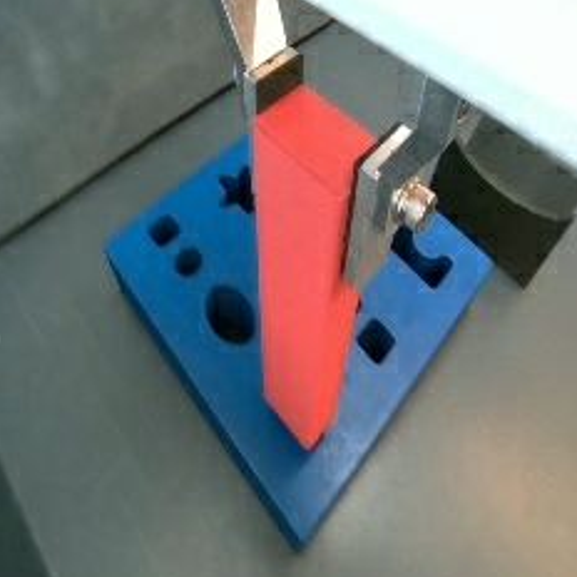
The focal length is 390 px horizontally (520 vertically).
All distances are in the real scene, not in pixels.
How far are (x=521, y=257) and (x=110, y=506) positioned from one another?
378mm

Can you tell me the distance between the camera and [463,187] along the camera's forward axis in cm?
37.3

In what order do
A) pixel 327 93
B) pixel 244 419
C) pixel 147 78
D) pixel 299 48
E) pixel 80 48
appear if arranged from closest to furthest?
pixel 244 419 → pixel 80 48 → pixel 147 78 → pixel 327 93 → pixel 299 48

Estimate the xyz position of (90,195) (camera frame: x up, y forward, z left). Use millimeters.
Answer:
(72, 400, 203)

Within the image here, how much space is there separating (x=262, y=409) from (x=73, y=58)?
1.080ft

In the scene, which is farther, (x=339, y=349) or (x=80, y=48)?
(x=80, y=48)

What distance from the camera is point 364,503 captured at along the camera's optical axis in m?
0.280

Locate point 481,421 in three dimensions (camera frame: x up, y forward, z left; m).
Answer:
(-0.081, 0.310, -0.156)

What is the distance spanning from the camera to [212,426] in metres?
0.285

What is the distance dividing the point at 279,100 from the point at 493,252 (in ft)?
1.024

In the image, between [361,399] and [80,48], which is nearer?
[361,399]

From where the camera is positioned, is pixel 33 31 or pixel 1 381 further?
pixel 33 31

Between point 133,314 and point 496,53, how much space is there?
12.92 inches

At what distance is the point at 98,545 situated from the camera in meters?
0.262

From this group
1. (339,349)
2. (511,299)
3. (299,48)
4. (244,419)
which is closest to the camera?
(339,349)

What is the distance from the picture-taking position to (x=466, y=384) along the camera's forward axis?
32.4 cm

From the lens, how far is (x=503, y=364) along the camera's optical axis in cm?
33.4

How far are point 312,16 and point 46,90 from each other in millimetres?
341

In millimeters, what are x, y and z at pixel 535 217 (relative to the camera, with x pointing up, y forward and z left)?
(46, 332, -213)

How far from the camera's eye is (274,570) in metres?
0.259

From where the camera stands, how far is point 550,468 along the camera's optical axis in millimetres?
296

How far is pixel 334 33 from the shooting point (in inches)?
21.71

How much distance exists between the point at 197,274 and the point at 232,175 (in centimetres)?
8.7
